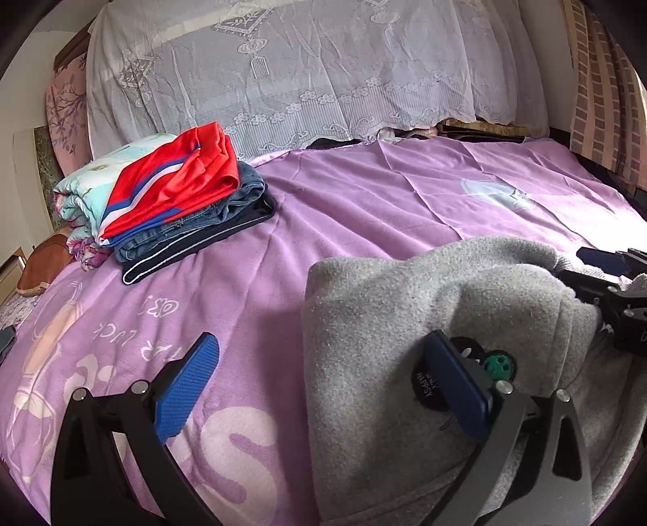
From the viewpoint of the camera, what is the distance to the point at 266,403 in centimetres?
12.2

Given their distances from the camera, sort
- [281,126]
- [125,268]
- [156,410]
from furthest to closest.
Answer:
[281,126] → [125,268] → [156,410]

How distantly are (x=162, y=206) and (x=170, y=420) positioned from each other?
296 millimetres

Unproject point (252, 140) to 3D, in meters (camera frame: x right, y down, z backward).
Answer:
(-0.229, -0.422, -0.736)

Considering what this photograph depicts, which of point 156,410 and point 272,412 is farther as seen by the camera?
point 272,412

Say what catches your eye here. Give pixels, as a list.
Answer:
- white lace cover [282,68]

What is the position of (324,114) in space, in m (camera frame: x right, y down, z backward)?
(0.011, -0.496, -0.707)

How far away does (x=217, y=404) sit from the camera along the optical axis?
0.120 meters

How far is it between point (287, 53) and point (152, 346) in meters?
0.853

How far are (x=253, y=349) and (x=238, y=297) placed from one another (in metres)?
0.061

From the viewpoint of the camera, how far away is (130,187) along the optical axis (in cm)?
29.9

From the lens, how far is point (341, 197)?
0.381 meters

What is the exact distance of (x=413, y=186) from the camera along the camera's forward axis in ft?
1.355

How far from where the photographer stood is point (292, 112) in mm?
696

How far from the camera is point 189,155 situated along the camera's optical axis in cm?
30.5

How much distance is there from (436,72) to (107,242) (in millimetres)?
943

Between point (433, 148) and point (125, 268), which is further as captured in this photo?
point (433, 148)

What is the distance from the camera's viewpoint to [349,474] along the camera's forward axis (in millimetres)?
71
